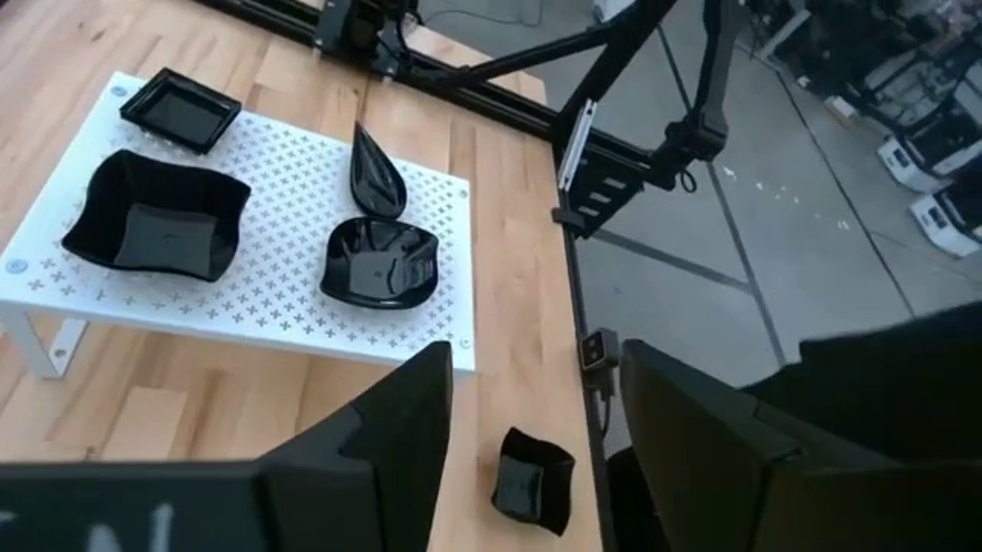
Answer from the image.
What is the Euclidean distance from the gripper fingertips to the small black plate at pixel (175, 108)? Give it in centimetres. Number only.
41.6

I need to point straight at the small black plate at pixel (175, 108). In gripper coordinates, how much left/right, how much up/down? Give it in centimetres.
left 26.5, up 5.1

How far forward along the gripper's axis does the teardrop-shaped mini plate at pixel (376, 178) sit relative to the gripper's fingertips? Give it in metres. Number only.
0.349

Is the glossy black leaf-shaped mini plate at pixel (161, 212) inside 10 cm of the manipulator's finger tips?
No.

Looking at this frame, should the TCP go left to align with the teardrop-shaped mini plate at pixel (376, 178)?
Yes.

